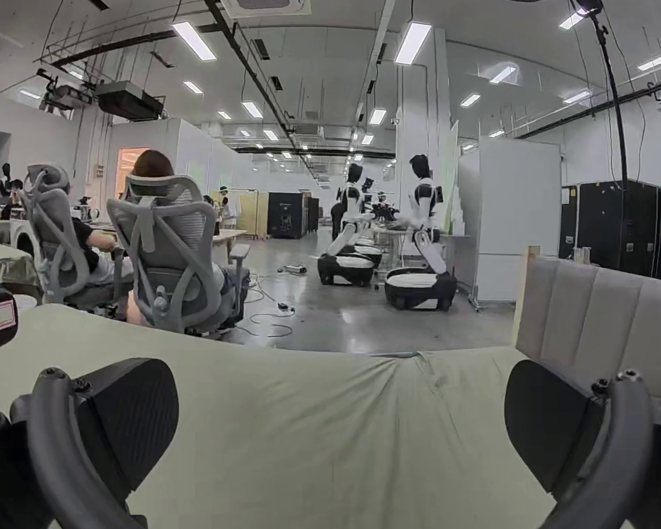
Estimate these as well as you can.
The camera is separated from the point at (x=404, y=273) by 9.6 feet.
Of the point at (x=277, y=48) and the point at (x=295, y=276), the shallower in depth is the point at (x=295, y=276).
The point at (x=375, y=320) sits 8.4 feet from the camera.
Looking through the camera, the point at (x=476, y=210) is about 9.1 feet away.
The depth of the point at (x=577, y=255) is 9.3 feet.
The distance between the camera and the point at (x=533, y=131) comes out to 19.7 feet.
